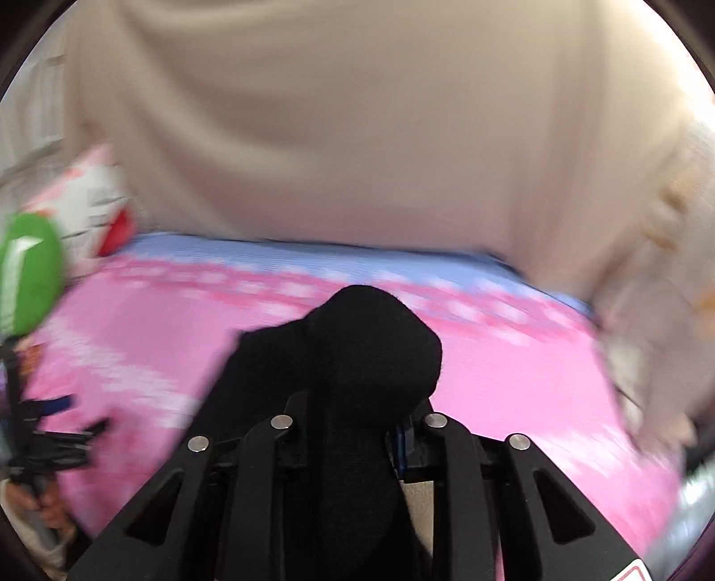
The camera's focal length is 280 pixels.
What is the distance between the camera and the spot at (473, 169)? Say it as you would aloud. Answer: thirty-six centimetres
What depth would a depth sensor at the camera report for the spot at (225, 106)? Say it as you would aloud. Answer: thirty centimetres
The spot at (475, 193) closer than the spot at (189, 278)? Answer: yes
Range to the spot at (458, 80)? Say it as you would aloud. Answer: twenty-six centimetres
